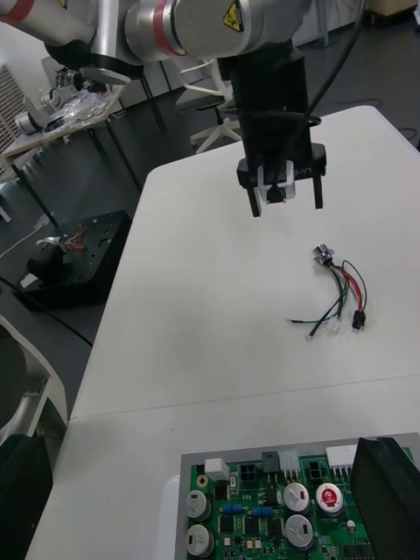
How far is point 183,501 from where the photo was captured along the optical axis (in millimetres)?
271

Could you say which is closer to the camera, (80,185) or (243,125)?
(243,125)

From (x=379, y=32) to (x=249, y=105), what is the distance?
459.7 cm

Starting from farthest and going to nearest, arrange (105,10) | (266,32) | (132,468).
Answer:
(132,468)
(105,10)
(266,32)

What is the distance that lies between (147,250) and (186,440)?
1.567 feet

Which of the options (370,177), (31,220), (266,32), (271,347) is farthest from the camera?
(31,220)

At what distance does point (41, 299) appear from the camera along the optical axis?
1970mm

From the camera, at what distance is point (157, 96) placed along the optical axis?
4639 mm

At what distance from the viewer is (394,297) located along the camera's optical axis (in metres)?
0.517

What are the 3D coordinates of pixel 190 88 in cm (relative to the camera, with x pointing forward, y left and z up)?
(256.8, 11.1, 144.6)

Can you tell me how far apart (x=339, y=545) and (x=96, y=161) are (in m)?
3.947

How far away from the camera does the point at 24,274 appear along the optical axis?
2.458m

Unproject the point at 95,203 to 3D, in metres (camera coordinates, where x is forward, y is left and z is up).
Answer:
(2.890, 0.920, 0.653)

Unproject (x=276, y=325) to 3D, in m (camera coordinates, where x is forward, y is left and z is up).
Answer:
(0.549, -0.114, -0.072)

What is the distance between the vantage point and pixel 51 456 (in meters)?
0.511

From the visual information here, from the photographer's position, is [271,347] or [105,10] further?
[271,347]

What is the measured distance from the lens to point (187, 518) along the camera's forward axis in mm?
259

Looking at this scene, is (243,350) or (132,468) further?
(243,350)

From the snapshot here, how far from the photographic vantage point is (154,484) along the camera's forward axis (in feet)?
1.428

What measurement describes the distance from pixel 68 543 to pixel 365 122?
1099 mm

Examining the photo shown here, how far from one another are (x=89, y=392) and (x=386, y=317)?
0.484 metres

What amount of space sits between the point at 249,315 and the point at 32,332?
179.6 cm

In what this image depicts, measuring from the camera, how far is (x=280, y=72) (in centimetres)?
37.1
